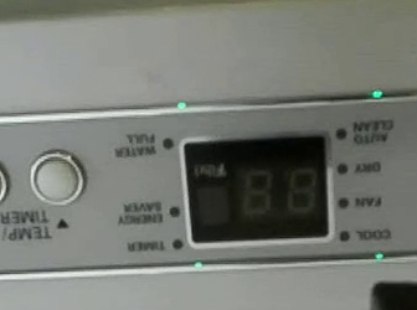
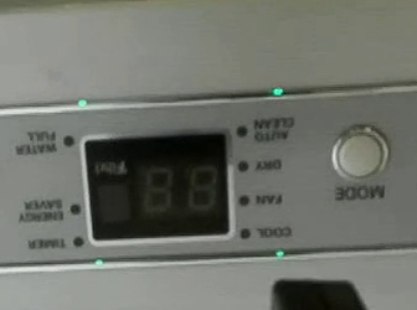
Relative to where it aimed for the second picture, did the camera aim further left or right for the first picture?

left

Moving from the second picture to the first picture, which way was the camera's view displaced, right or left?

left

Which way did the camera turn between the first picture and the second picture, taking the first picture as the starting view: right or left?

right

